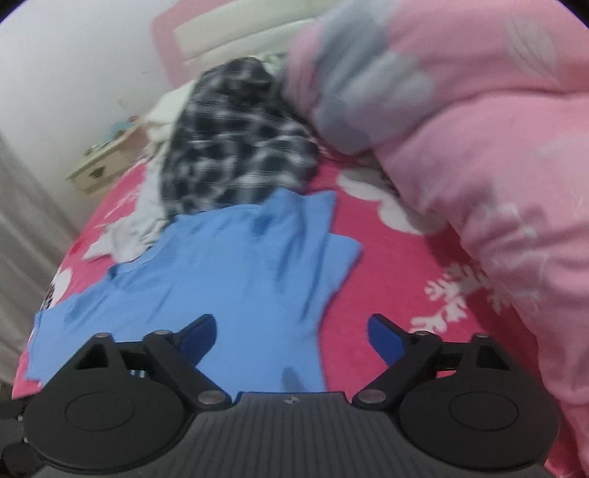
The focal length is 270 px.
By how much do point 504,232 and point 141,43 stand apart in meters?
1.597

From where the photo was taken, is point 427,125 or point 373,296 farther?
point 373,296

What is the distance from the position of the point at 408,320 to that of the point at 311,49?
334 millimetres

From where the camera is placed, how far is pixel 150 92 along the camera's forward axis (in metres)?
1.173

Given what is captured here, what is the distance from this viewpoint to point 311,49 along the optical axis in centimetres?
28.1

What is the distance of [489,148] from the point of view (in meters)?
0.126

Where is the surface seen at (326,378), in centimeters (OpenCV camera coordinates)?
(2.9, 11.0, 22.0)

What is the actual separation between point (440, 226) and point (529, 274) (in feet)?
0.615

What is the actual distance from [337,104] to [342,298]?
21.2 cm

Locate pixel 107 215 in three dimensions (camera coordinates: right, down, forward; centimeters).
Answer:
(-48.4, -9.4, 59.8)

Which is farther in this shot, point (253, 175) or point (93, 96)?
point (93, 96)

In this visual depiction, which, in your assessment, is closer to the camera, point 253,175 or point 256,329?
point 256,329

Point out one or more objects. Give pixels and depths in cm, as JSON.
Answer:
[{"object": "checked garment", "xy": [236, 147], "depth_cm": 41.9}, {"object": "blue T-shirt", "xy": [221, 272], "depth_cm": 33.1}, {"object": "pink duvet", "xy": [479, 129], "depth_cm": 13.6}, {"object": "red floral bedsheet", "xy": [390, 265], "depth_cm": 27.9}]

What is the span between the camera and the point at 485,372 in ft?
0.182

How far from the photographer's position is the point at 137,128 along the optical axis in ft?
3.453

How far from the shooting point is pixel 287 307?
0.273 metres

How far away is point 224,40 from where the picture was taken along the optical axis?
0.908 meters

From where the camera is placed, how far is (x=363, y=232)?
12.67 inches
